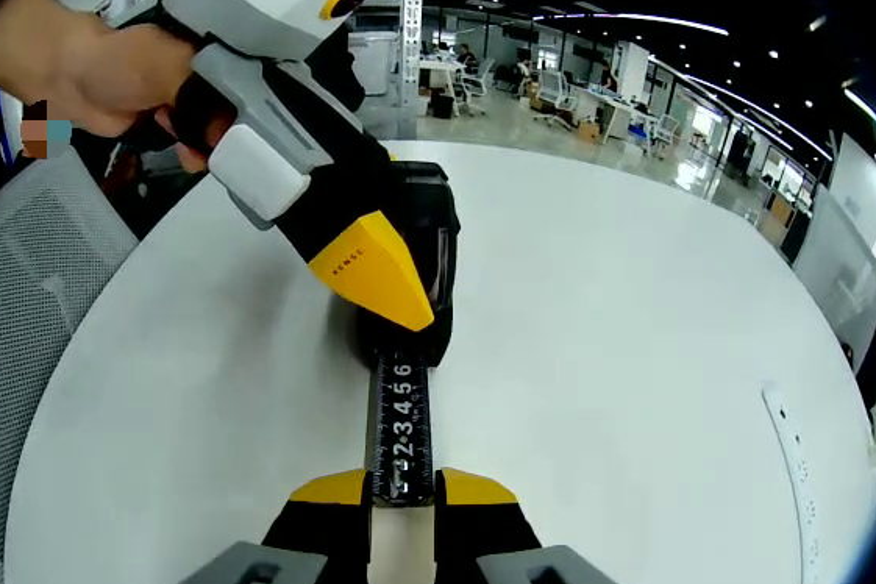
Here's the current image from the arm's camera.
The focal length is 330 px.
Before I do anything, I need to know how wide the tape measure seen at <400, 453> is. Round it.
2 centimeters
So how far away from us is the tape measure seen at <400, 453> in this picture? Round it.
11 centimeters
